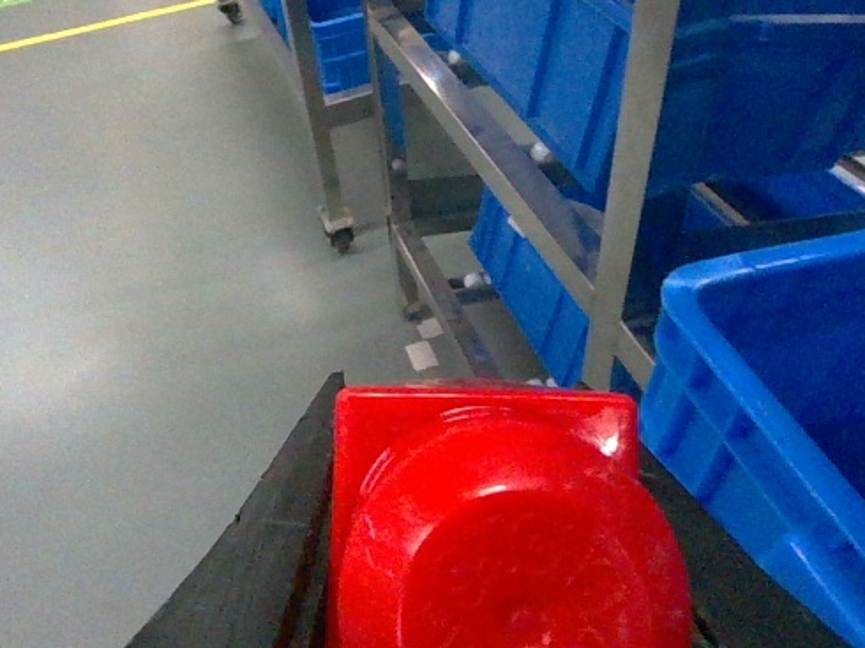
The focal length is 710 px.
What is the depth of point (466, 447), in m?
0.068
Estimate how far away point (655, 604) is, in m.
0.060
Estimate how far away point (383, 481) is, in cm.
7.1
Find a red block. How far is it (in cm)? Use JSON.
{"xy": [505, 541], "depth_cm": 6.3}
